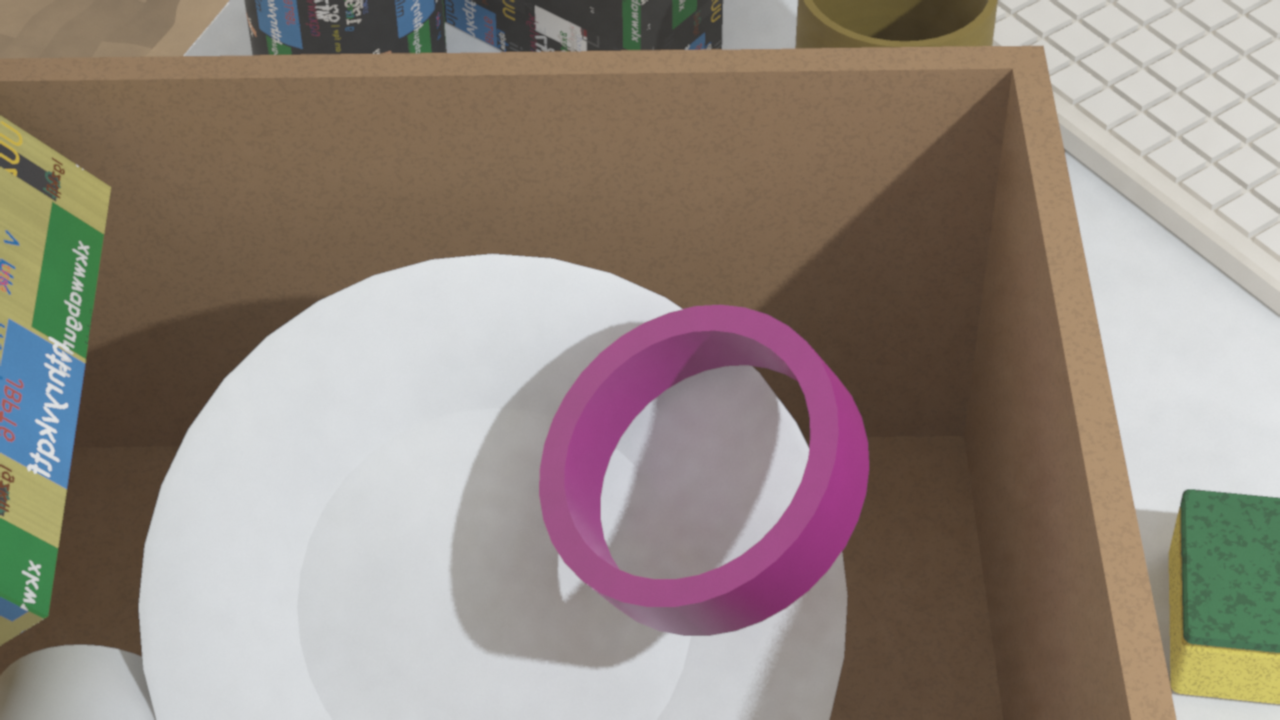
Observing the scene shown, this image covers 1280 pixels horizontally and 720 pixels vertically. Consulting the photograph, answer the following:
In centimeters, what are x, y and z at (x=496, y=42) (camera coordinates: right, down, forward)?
(-5.9, -13.1, 103.2)

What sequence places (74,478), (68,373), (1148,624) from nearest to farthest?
(1148,624) < (68,373) < (74,478)

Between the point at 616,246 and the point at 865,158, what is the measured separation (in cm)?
8.7

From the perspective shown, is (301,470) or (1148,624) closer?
(1148,624)

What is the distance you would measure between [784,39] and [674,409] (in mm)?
328

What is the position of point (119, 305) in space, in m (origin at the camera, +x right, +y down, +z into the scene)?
(-0.173, -0.018, 0.829)

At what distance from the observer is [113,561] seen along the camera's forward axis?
0.84m

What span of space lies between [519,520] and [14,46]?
136.0cm

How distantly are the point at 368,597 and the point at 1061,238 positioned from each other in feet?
0.75

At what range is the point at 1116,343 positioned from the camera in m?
0.92

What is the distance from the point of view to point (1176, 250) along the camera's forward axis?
0.95 m

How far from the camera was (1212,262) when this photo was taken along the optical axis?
943 millimetres

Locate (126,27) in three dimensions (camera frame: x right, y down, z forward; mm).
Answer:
(-413, -267, 2010)

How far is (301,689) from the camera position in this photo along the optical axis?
2.423 ft

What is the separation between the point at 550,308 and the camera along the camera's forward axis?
2.460 feet

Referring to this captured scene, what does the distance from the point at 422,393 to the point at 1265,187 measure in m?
0.37

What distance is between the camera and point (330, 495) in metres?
0.75

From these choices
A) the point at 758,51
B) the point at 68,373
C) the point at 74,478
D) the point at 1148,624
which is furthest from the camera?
the point at 74,478

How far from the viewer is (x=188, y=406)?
865mm

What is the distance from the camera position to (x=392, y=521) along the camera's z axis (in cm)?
74.9

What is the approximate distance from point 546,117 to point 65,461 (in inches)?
7.25

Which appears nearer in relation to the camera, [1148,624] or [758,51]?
[1148,624]

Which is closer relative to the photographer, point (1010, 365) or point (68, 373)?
point (68, 373)
